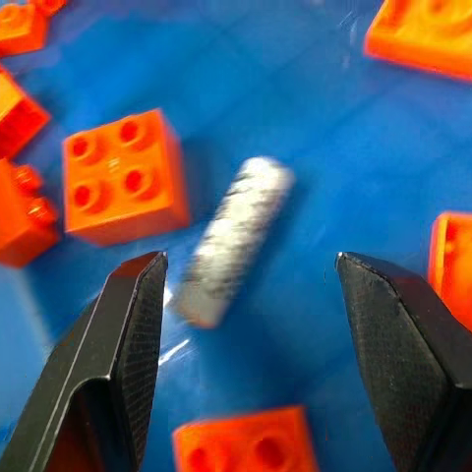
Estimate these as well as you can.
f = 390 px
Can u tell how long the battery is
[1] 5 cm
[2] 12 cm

1

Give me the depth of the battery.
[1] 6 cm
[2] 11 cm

2

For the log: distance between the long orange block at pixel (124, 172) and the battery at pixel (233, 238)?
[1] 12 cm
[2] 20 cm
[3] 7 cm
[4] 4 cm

4

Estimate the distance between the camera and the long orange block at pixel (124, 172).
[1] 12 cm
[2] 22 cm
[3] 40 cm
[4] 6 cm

1

